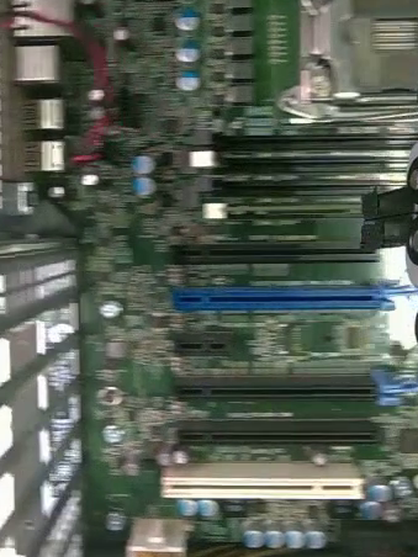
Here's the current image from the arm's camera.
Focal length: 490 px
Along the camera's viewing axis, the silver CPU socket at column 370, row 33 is 8.2 inches out.
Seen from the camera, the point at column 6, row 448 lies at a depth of 5.8 inches.
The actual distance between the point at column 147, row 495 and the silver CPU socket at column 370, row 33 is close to 9.2 inches.
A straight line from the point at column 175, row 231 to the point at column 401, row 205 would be 4.6 inches long.
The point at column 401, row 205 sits 4.8 inches from the camera.
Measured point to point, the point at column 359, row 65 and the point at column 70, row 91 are 5.1 inches apart.
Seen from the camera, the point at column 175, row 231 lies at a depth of 8.7 inches.
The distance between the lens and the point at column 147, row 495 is 9.2 inches.
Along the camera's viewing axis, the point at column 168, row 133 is 8.5 inches out.
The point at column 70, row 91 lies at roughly 8.3 inches from the camera.
